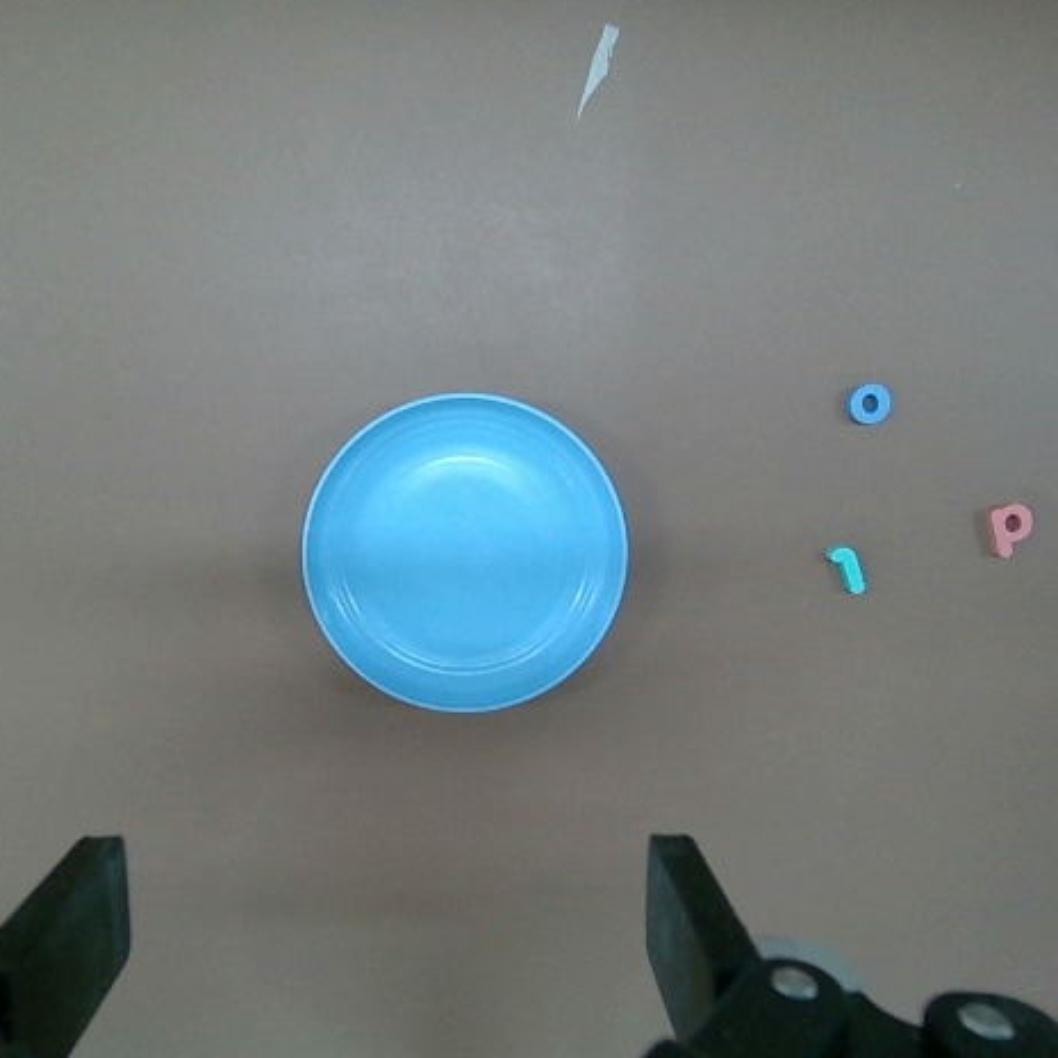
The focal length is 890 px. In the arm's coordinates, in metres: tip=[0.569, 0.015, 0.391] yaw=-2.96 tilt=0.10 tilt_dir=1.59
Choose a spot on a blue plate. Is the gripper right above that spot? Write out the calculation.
Blue plate: at (467, 524)
Spot straight below the gripper: (439, 507)
Error right in the image ≈ 0.017 m
Error up in the image ≈ -0.011 m
Image right, in the arm's axes = (cos(yaw), sin(yaw)) = (cos(-2.96), sin(-2.96)) = (-0.984, -0.181)
Image up, in the arm's axes = (-sin(yaw), cos(yaw)) = (0.181, -0.984)
Move = error right × image right + error up × image up = 0.017 × (-0.984, -0.181) + (-0.011) × (0.181, -0.984) = (-0.019, 0.008) m
Target = tip + move = (0.569, 0.015) + (-0.019, 0.008) = (0.550, 0.023) m
Distance to move = √((-0.019)² + 0.008²) = 0.021 m
Lined up (within 0.02 m)? 0.021 ≥ 0.02, so no
